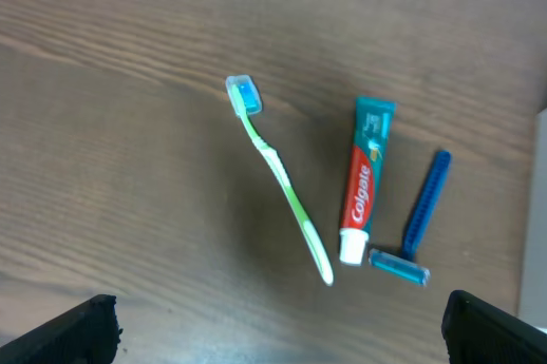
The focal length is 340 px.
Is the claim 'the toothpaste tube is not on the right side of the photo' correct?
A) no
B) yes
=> A)
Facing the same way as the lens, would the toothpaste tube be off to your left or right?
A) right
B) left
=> A)
